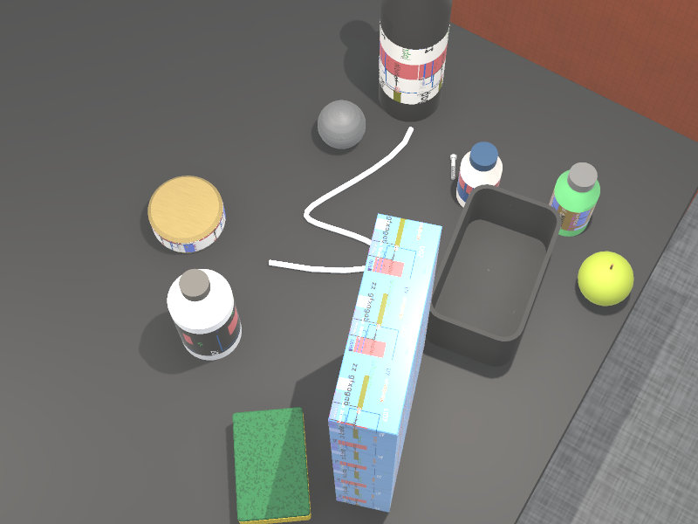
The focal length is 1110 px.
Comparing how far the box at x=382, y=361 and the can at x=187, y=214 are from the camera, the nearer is the box.
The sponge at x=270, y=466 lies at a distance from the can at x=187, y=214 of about 1 foot.
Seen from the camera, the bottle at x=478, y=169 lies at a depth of 4 feet.
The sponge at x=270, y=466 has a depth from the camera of 4 feet.
